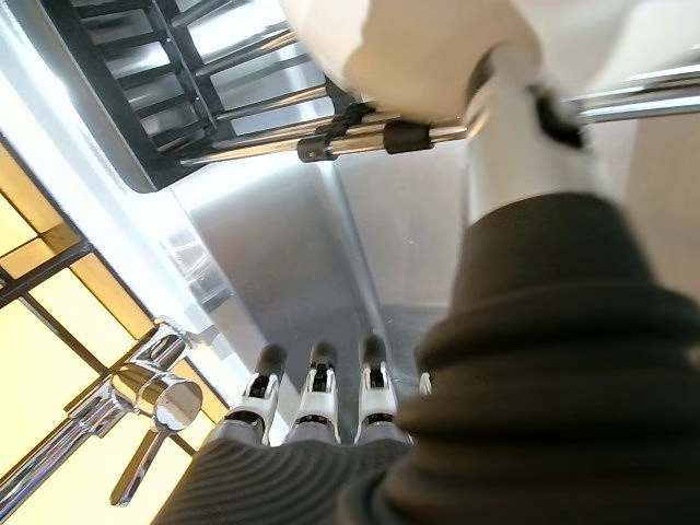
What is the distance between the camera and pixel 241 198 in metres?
0.292

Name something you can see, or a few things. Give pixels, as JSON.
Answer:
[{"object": "plate", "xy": [415, 45]}]

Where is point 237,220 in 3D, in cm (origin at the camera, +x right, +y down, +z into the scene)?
(-9.2, -4.1, 29.6)

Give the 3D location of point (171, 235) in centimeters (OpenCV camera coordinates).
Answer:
(-13.4, -2.5, 26.5)

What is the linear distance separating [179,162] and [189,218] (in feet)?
0.151

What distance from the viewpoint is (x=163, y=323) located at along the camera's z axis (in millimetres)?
329

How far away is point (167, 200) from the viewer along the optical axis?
0.251m

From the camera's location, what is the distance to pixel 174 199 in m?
0.254

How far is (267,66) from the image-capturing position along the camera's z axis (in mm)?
219

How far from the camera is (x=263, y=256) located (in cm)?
32.4

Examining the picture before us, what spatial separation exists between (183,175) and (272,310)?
6.23 inches

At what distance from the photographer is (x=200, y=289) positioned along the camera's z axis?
295mm

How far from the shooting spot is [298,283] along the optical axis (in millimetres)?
363
